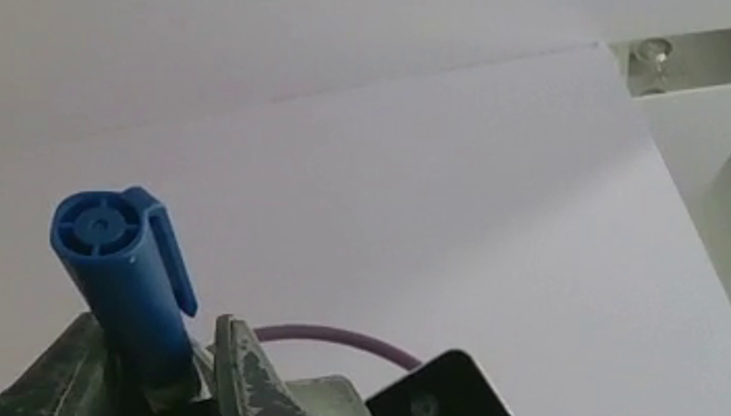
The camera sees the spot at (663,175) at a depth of 103 cm.
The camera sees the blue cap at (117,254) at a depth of 11 cm.
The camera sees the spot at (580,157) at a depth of 103 cm.
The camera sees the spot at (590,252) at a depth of 98 cm.
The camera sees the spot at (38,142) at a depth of 100 cm.
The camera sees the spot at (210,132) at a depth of 103 cm.
